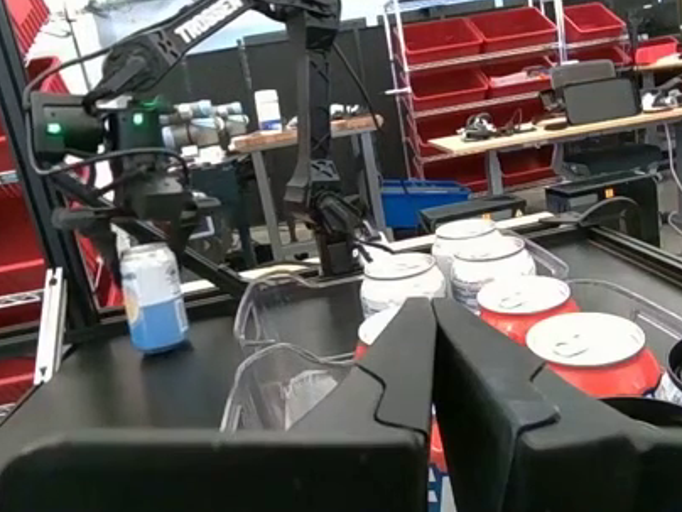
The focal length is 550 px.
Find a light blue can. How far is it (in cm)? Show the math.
Pixel: (154, 301)
Endpoints: (144, 246), (162, 351)
Apparent size = sqrt((162 - 144)^2 + (351 - 246)^2) = 107 px
True size: about 12.9 cm
Distance from the camera = focal length * true size / apparent size = 550 * 12.9 / 107 = 66.3 cm
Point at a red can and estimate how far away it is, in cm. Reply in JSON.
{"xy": [593, 343], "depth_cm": 25.5}
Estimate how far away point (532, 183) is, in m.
3.572
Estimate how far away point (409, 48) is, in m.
3.528
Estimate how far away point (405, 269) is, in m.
0.421
